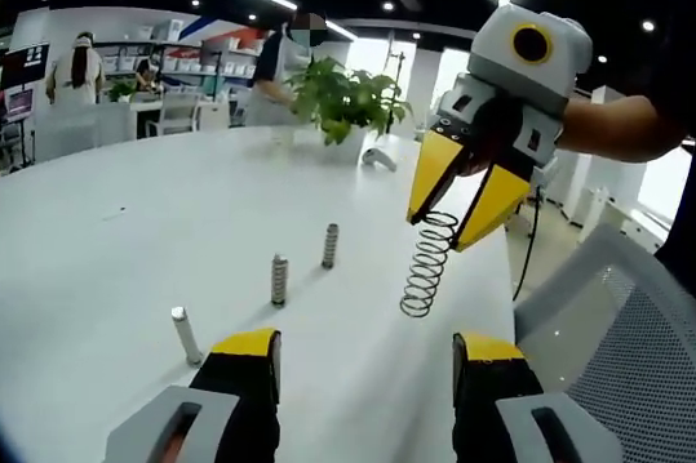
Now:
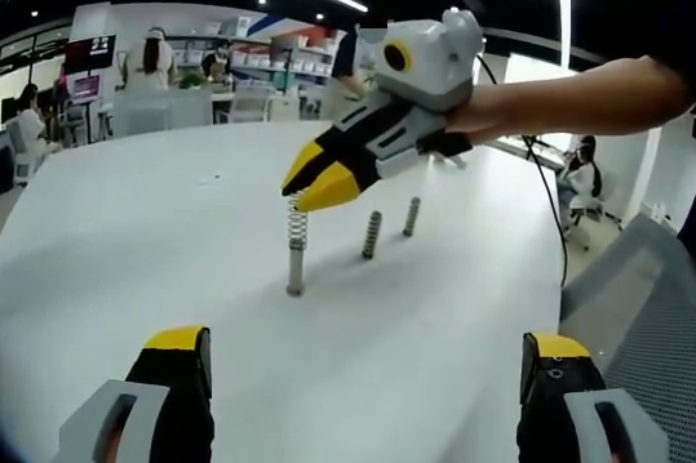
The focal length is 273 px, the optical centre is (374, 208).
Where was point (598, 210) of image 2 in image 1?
[539, 198]
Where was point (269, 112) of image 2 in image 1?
[198, 120]
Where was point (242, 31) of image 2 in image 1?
[174, 35]
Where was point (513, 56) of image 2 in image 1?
[447, 51]
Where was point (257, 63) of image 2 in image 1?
[188, 68]
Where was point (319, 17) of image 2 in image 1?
[251, 18]
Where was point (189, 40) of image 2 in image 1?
[121, 46]
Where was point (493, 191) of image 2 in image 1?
hidden
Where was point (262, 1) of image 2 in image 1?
[196, 3]
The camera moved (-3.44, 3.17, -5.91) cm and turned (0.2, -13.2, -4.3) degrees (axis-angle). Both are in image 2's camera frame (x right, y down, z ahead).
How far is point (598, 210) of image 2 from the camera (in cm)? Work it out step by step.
In image 1: (539, 198)
Lens distortion: too large to triangulate
Depth by eye ≈ 232.8 cm
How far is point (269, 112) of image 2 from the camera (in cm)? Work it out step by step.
In image 1: (198, 120)
Lens distortion: too large to triangulate
Depth by eye ≈ 289.0 cm
